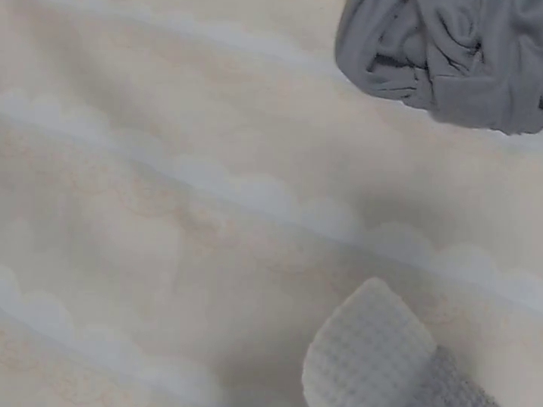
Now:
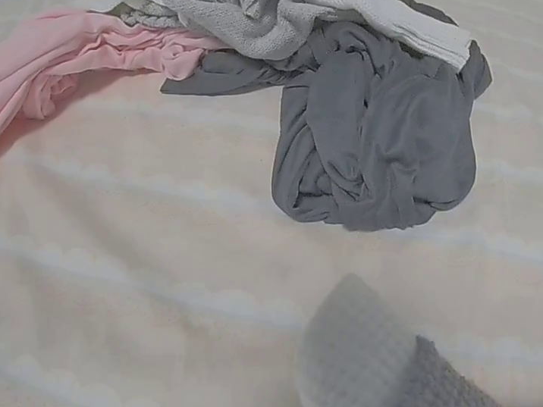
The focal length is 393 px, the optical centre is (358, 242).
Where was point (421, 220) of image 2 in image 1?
[533, 127]
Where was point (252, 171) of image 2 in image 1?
[309, 19]
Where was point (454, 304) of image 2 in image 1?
out of view
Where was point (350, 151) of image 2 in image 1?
[464, 6]
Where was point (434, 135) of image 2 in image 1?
out of view
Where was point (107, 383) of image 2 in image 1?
[58, 292]
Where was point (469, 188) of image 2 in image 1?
out of view
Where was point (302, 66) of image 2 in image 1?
out of view
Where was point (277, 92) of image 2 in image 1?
out of view
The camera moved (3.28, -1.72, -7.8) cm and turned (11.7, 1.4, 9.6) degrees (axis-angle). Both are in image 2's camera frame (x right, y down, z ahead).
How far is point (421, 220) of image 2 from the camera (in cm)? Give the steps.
Match in image 1: (533, 127)
Lens distortion: too large to triangulate
Estimated depth ≈ 27.3 cm
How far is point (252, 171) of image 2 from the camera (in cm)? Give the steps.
Match in image 1: (309, 19)
Lens distortion: too large to triangulate
Estimated depth ≈ 28.5 cm
